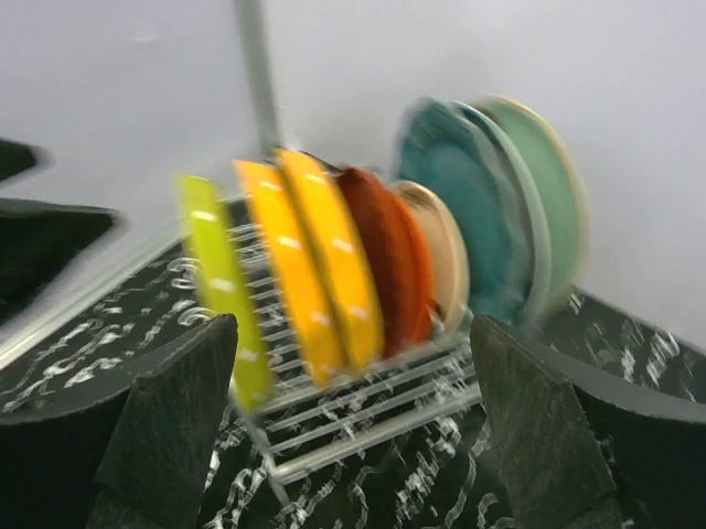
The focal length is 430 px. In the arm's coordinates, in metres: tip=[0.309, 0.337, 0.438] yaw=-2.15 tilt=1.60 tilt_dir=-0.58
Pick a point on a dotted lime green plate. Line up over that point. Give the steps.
Dotted lime green plate: pixel (224, 292)
Going straight down, the gripper lands: below the picture
Offset right in the picture ≈ -0.078 m
Offset up in the picture ≈ 0.078 m
Picture right, in the arm's axes = (cos(yaw), sin(yaw)) = (cos(-2.15), sin(-2.15)) = (-0.547, -0.837)
Picture up, in the arm's axes = (-sin(yaw), cos(yaw)) = (0.837, -0.547)
Move = offset right * picture right + offset up * picture up = -0.078 * (-0.547, -0.837) + 0.078 * (0.837, -0.547) = (0.108, 0.023) m
Goal = tip + move = (0.309, 0.337) + (0.108, 0.023) = (0.417, 0.360) m
Length of the move = sqrt(0.108^2 + 0.023^2) = 0.110 m
Lined up before the move (within 0.02 m)? 0.110 >= 0.02, so no
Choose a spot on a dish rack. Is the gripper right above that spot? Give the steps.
Dish rack: pixel (310, 427)
Going straight down, the gripper lands: below the picture
Offset right in the picture ≈ -0.052 m
Offset up in the picture ≈ 0.129 m
Picture right, in the arm's axes = (cos(yaw), sin(yaw)) = (cos(-2.15), sin(-2.15)) = (-0.547, -0.837)
Picture up, in the arm's axes = (-sin(yaw), cos(yaw)) = (0.837, -0.547)
Move = offset right * picture right + offset up * picture up = -0.052 * (-0.547, -0.837) + 0.129 * (0.837, -0.547) = (0.136, -0.027) m
Goal = tip + move = (0.309, 0.337) + (0.136, -0.027) = (0.445, 0.310) m
Length of the move = sqrt(0.136^2 + (-0.027)^2) = 0.139 m
Lined up (within 0.02 m)? 0.139 >= 0.02, so no
